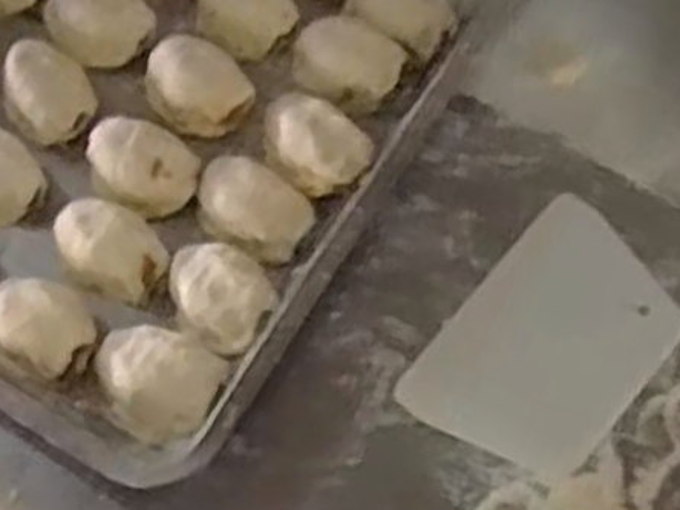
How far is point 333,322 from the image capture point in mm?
623

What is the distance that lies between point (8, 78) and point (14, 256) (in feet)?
0.33

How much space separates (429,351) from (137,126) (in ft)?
0.65

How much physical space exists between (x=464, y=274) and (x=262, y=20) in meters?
0.19

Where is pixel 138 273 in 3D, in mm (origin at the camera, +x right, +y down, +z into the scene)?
(-105, 10, 611)

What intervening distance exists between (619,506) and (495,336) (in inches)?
4.14

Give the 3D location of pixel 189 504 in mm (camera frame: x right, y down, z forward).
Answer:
(-75, 125, 586)

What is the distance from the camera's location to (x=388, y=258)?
638mm

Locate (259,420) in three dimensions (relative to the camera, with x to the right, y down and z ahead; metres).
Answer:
(-0.041, 0.085, 0.602)

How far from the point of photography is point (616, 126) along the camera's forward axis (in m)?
0.67

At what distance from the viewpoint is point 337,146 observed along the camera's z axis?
0.63m

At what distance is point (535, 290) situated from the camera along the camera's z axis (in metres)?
0.63

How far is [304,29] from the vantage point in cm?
67.3

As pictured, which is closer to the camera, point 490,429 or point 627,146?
point 490,429

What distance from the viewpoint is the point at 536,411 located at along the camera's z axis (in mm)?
608

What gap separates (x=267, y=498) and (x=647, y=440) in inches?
7.65

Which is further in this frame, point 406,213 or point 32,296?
point 406,213

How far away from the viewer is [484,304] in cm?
63.1

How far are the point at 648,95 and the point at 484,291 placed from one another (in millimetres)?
152

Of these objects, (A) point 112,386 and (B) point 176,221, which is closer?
(A) point 112,386

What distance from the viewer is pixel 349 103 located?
0.66 metres
